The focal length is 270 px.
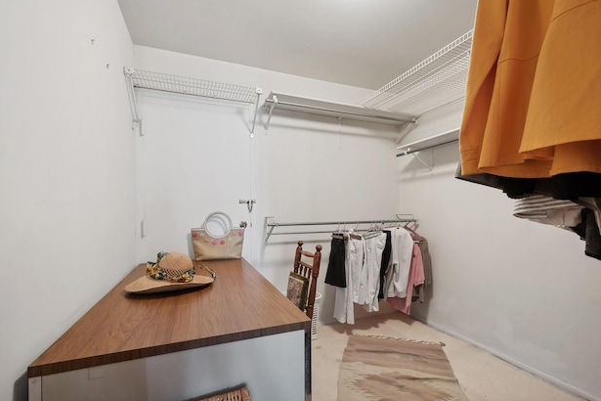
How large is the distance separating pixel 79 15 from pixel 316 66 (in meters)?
1.83

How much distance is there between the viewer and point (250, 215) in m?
2.46

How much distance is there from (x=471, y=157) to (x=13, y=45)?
1221 millimetres

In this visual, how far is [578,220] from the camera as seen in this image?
719 mm

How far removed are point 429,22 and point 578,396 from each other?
103 inches

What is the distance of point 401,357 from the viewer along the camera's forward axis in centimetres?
208

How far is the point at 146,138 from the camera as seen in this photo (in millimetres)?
2146

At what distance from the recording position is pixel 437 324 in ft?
8.58

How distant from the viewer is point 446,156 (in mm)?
2571

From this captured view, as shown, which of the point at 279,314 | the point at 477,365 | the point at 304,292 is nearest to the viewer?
the point at 279,314

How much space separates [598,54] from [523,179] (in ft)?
1.08

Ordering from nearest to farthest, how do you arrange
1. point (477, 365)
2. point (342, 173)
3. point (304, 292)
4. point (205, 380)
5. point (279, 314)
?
point (205, 380), point (279, 314), point (304, 292), point (477, 365), point (342, 173)

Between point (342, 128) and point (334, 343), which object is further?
point (342, 128)

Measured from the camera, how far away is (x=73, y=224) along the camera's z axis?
1008 mm

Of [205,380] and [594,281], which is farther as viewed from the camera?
[594,281]

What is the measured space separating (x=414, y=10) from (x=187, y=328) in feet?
7.21

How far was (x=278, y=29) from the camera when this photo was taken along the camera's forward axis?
1.98m

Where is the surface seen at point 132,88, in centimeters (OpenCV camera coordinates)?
(-114, -76, 185)

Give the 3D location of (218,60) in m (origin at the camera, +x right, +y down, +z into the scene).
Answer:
(-0.73, -1.24, 2.40)

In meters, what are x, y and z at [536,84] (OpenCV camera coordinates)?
(0.47, -0.23, 0.53)

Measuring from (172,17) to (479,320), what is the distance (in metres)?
3.32

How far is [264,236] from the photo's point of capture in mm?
2510

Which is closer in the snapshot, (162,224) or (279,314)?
(279,314)
